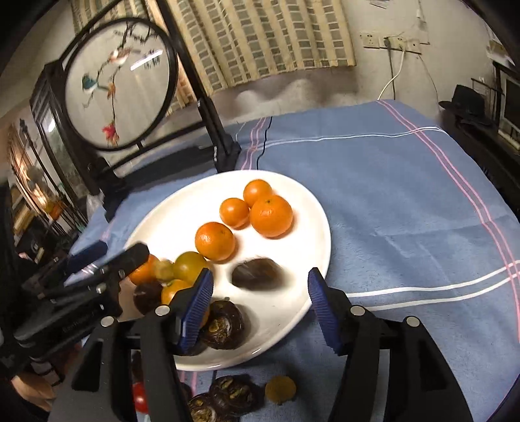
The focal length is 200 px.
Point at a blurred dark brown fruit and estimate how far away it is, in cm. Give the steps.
Pixel: (256, 273)
Edges: (257, 258), (257, 291)
Size in pixels = 291 - 258 = 33 px
Real size ≈ 2.7 cm
Distance from the camera = focal length · real size / size in pixels = 200 · 2.7 / 33 = 16.4 cm
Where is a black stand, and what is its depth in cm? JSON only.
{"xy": [117, 84], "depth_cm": 23.8}
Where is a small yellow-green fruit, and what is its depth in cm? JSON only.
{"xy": [164, 269], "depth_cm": 18.5}
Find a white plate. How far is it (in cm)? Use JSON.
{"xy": [311, 208], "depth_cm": 19.9}
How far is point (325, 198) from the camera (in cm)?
23.7
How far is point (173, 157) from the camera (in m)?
0.359
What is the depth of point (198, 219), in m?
0.272
